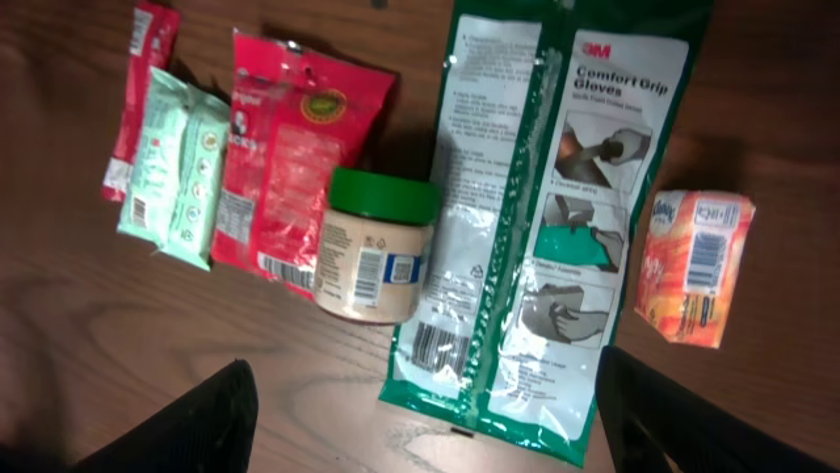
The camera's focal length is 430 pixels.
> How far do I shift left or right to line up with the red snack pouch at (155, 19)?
left 19.7 cm
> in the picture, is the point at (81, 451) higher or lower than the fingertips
lower
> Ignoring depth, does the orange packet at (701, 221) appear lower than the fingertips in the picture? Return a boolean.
false
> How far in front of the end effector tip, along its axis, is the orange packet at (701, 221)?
about 11.2 cm
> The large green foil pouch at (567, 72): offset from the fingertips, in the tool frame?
right 8.5 cm, up 5.5 cm and forward 18.5 cm
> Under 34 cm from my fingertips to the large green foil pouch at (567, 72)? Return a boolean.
true
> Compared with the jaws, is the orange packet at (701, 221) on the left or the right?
right
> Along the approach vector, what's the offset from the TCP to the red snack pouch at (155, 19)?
about 28.0 cm
